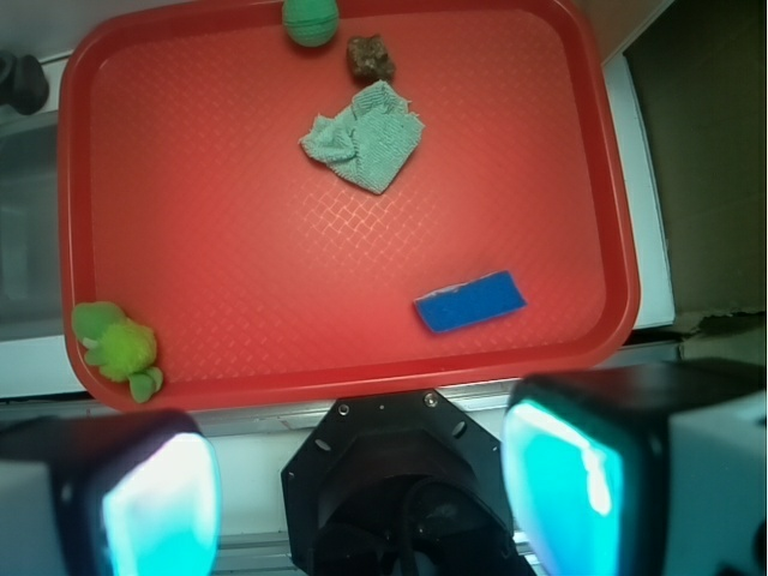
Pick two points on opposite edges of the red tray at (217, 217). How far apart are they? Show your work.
Actual size ≈ 40.3 cm
Edge pixels: (60, 216), (620, 170)
Apparent size = sqrt((620 - 60)^2 + (216 - 170)^2) = 562 px
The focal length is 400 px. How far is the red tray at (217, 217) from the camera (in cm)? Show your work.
Depth = focal length * actual size / apparent size = 400 * 40.3 / 562 = 28.7 cm
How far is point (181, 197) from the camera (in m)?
0.28
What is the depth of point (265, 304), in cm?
27.7
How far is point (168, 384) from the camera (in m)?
0.27
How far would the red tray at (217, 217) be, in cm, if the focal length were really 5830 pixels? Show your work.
Depth = focal length * actual size / apparent size = 5830 * 40.3 / 562 = 418.1 cm
